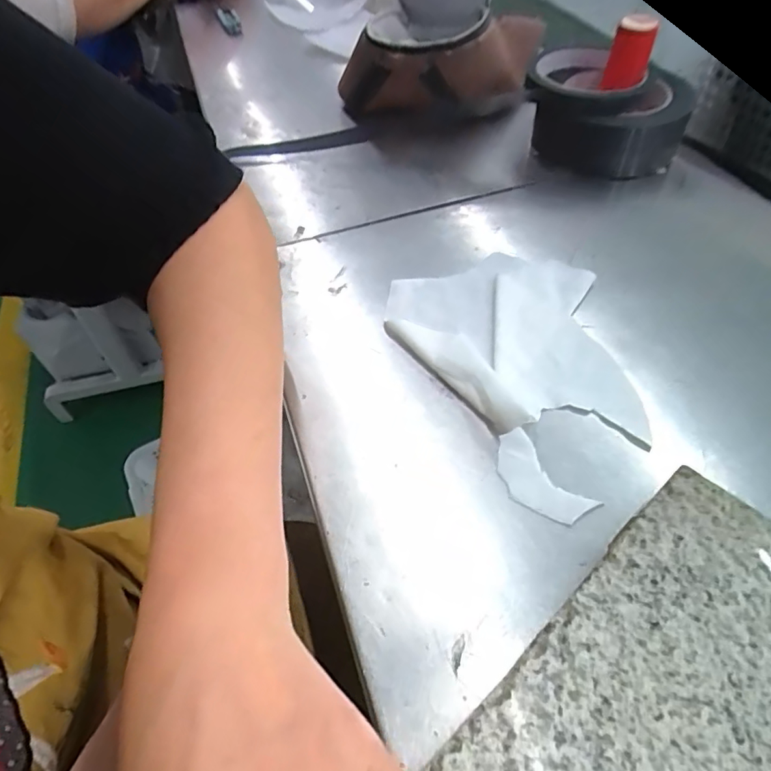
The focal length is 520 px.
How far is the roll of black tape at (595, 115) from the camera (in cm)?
46.0
